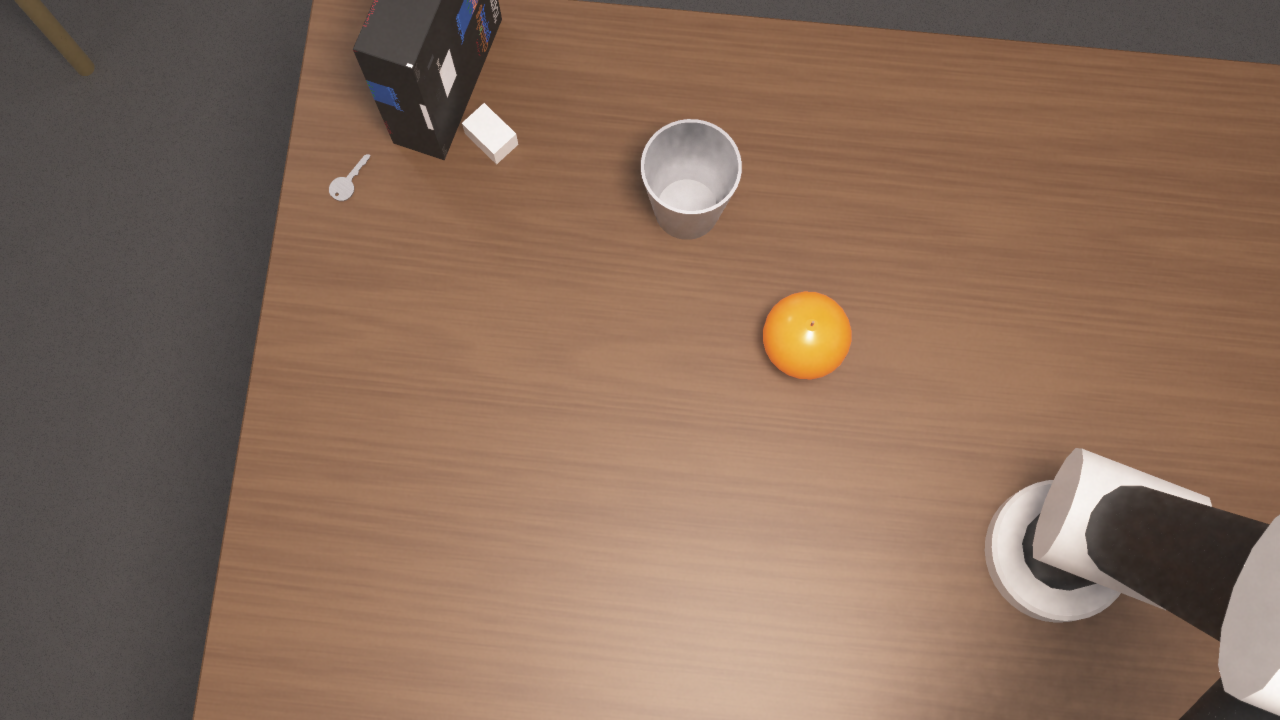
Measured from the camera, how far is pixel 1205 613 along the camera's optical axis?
0.805 metres

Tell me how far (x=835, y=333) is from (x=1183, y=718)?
609mm

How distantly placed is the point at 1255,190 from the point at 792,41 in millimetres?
479

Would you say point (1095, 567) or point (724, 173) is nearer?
point (1095, 567)

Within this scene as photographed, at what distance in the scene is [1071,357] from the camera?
1370 millimetres

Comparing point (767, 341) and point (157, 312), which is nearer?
point (767, 341)

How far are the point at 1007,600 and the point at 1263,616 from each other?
2.157 feet

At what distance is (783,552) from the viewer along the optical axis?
132.5 cm

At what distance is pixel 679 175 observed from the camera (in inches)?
55.01

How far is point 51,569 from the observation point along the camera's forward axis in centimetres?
204.7

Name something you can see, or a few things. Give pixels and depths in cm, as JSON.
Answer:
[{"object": "key", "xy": [346, 183], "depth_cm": 140.6}, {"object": "cup", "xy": [690, 176], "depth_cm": 140.1}]

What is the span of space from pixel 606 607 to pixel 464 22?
0.554 meters

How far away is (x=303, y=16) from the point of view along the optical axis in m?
2.251

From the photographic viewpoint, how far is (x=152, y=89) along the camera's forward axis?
87.45 inches

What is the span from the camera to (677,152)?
135.3 cm

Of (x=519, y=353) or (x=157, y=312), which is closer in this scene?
(x=519, y=353)

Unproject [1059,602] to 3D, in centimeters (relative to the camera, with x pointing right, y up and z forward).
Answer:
(37.5, -21.7, 128.1)

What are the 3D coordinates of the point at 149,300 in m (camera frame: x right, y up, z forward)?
(-0.734, 0.089, 2.141)
